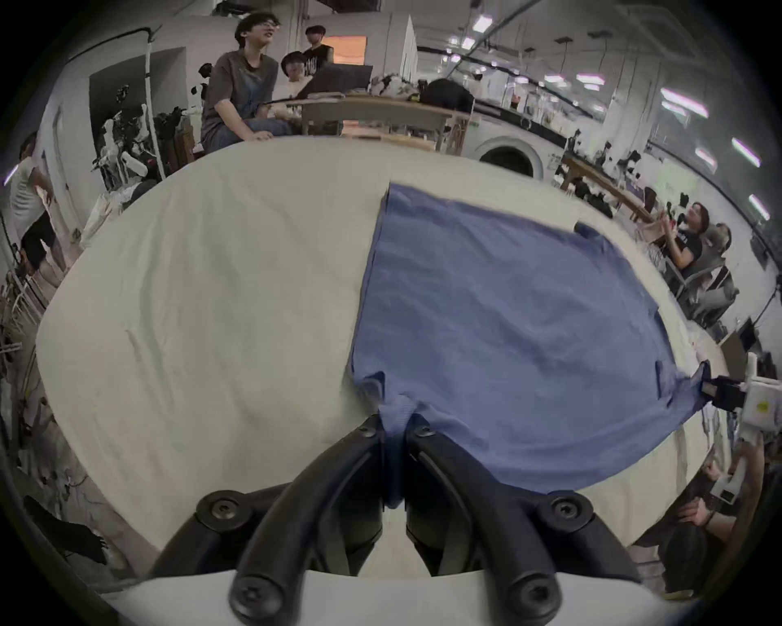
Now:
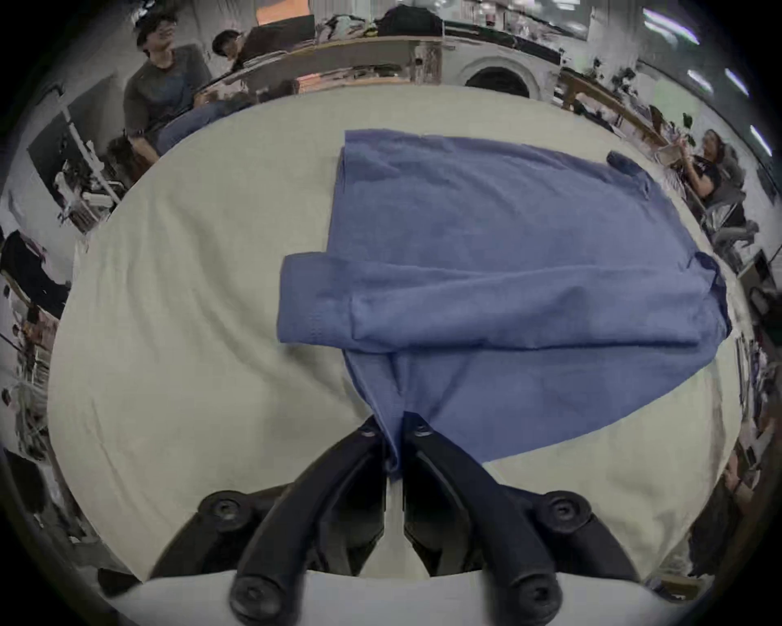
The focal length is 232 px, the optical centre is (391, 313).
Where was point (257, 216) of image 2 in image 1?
[327, 220]
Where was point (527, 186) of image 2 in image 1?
[498, 238]
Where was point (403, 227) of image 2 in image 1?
[418, 246]
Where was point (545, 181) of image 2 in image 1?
[512, 237]
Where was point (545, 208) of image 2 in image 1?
[507, 251]
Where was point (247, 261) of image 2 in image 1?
[321, 242]
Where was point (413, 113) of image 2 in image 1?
[433, 180]
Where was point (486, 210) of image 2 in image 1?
[468, 247]
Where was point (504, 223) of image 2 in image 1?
[478, 255]
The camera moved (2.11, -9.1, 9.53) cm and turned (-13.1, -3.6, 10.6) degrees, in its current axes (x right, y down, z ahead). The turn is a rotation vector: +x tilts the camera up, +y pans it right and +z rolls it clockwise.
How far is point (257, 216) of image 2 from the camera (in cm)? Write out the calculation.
In image 1: (327, 220)
Lens distortion: too large to triangulate
Estimated depth: about 17.5 cm
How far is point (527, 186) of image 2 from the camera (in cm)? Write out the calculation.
In image 1: (498, 238)
Lens distortion: too large to triangulate
Estimated depth: about 17.8 cm
